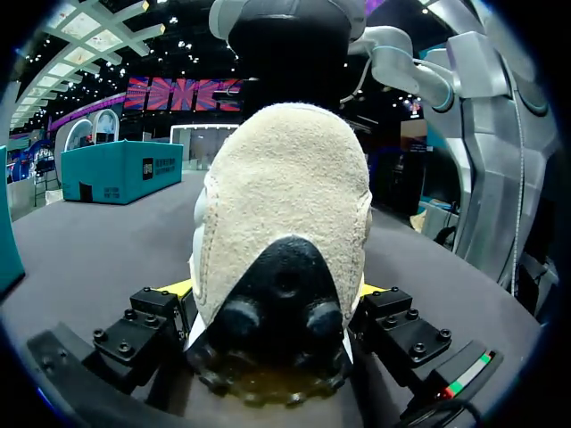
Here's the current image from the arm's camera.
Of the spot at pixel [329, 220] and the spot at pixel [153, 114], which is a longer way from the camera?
the spot at pixel [153, 114]
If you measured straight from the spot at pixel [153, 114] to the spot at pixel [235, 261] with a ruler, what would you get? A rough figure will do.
6017 millimeters
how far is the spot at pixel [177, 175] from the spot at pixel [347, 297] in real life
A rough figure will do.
693 millimeters
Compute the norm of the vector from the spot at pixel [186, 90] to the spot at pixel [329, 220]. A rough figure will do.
5881 millimeters
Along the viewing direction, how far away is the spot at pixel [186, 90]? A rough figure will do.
4006 millimeters
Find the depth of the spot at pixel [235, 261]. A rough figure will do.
59 millimeters
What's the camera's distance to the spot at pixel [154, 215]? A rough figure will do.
283 millimeters
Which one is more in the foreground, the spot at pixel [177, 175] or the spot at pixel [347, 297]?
the spot at pixel [347, 297]
